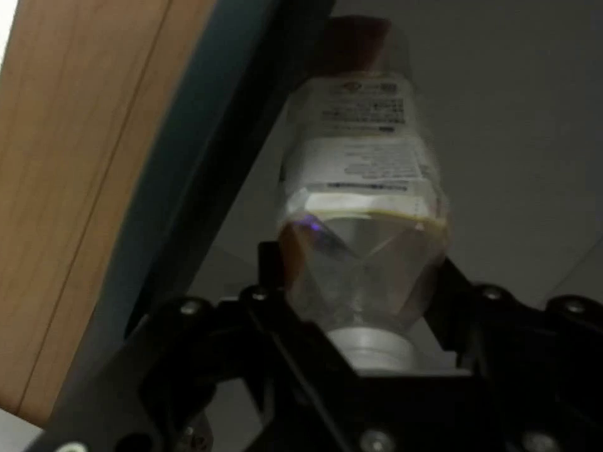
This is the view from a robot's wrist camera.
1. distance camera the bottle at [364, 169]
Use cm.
14.8 cm.
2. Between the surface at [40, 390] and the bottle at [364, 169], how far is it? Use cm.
19.7 cm.
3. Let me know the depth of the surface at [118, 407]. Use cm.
8.2 cm.
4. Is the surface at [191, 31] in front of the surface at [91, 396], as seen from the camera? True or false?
False.
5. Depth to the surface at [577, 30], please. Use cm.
39.0 cm.
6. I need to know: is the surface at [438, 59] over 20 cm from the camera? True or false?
True.
